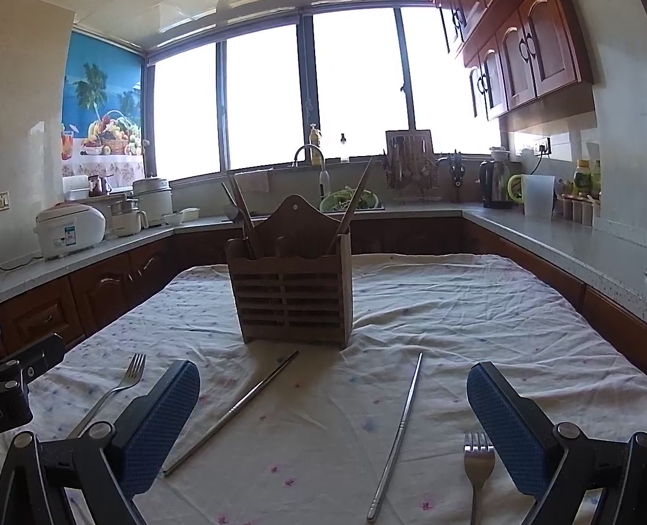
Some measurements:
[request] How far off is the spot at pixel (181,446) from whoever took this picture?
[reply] approx. 8.8 inches
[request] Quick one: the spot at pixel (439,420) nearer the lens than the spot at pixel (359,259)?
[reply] yes
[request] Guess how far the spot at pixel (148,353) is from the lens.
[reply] approx. 15.2 inches
